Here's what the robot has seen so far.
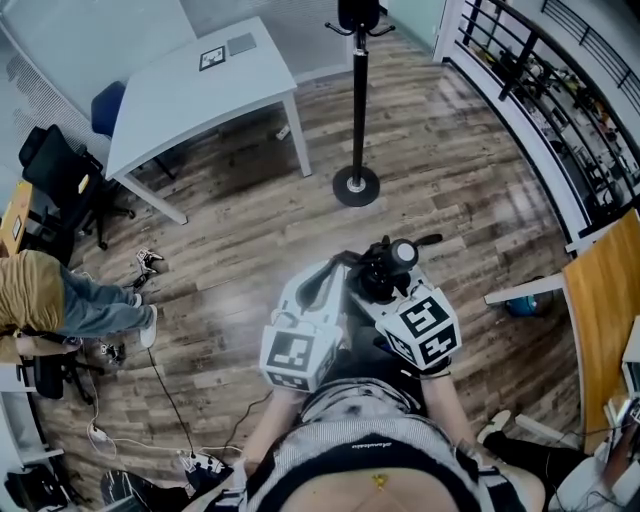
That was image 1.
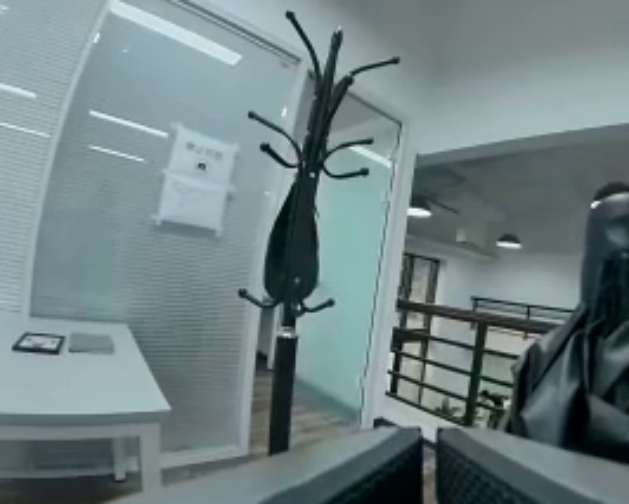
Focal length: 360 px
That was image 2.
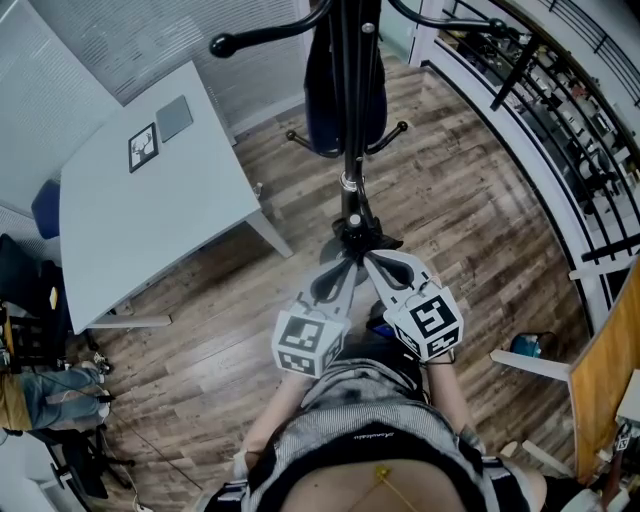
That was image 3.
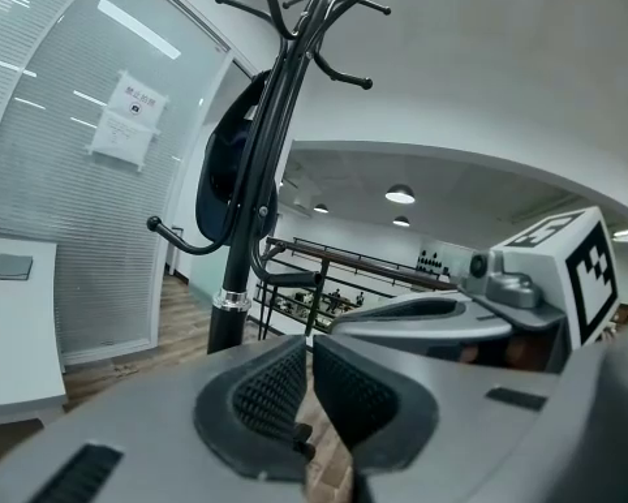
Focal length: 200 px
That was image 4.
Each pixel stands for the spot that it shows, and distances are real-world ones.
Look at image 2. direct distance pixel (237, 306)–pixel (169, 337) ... 1.3 feet.
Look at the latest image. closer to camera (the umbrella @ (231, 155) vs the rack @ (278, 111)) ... The rack.
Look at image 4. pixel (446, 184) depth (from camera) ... 9.6 feet.
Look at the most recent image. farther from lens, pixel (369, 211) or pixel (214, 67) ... Pixel (369, 211).
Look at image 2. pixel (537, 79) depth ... 6.0 feet.
